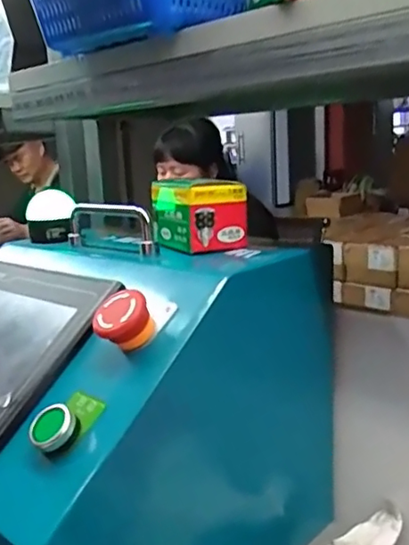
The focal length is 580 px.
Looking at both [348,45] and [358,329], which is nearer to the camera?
[348,45]

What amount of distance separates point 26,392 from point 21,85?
366 mm

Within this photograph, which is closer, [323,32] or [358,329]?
[323,32]

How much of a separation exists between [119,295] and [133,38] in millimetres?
224

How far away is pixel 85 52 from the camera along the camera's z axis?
51.5 cm

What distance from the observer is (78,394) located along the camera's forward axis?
1.182 ft

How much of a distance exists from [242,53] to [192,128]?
1236 millimetres

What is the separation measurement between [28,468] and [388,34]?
327 millimetres

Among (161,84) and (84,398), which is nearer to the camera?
(84,398)

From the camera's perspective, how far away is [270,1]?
1.276 feet

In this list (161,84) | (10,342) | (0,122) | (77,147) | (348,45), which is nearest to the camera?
(348,45)

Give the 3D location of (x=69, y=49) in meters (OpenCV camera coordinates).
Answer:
(-0.121, -0.198, 0.521)

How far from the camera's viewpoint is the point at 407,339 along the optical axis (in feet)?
1.512

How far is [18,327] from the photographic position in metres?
0.443

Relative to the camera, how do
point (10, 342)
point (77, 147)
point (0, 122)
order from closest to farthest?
point (10, 342) → point (0, 122) → point (77, 147)

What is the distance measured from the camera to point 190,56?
447 millimetres

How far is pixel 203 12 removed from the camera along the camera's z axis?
17.55 inches

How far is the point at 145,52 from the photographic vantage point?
47.4cm

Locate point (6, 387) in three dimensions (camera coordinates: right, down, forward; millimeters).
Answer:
(-137, 80, 395)

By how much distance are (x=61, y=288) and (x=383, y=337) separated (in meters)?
0.263

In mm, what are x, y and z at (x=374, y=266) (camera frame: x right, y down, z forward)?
(620, -19, 2139)

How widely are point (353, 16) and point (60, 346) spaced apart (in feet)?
0.922

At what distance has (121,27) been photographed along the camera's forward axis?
46.2cm
